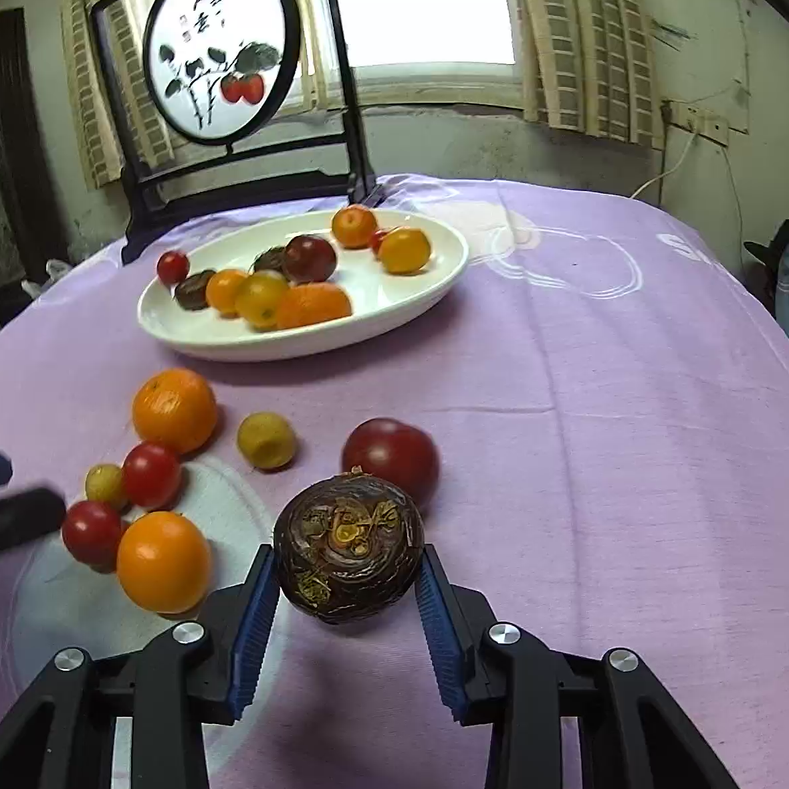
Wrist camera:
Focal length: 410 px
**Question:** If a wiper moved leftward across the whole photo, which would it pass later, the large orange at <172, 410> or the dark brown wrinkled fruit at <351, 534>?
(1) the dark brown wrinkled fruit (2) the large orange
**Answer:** 2

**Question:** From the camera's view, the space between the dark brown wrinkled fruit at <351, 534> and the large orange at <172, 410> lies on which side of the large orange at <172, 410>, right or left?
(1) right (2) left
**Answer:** 1

